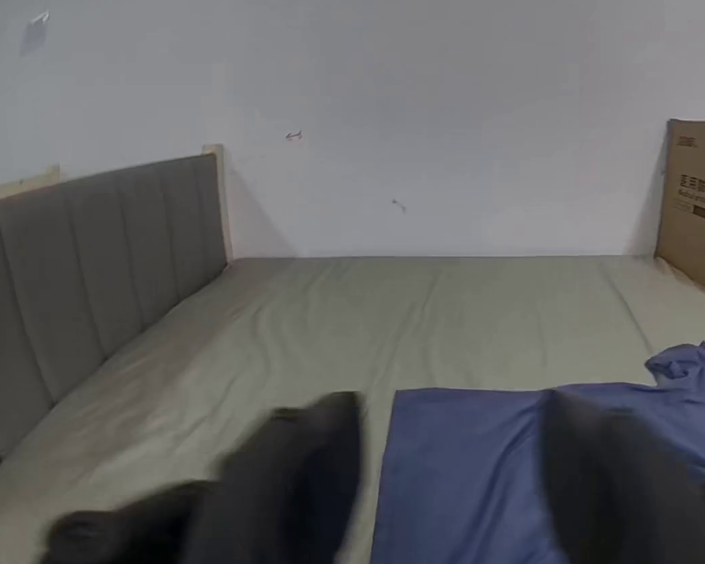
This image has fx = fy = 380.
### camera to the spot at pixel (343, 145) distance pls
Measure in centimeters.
112.7 centimeters

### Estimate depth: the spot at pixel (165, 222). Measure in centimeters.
91.3 centimeters

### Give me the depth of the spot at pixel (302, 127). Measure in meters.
1.127 meters

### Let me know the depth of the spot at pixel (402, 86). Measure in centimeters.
103.2 centimeters

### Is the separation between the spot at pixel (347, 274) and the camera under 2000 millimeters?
Yep

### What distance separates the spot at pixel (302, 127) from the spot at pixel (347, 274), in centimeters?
47.7 centimeters

